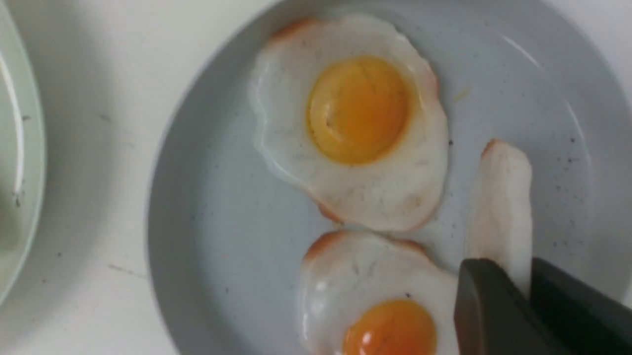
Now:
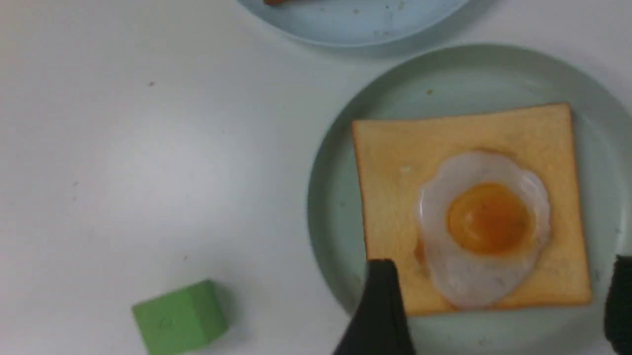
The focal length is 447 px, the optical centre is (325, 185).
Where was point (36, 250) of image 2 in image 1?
out of view
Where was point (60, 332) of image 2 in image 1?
out of view
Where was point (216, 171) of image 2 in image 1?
out of view
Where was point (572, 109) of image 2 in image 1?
out of view
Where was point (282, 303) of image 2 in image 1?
out of view
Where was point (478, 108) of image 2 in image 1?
out of view
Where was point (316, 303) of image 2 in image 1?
out of view
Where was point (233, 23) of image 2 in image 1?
out of view
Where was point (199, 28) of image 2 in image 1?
out of view
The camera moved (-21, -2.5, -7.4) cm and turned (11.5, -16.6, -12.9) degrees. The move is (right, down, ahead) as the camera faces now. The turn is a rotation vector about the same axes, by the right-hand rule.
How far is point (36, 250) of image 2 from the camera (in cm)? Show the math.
In image 1: out of view, so can't triangulate
Estimated depth: about 28.7 cm
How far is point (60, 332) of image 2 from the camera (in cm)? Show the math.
In image 1: out of view, so can't triangulate
Estimated depth: about 28.4 cm
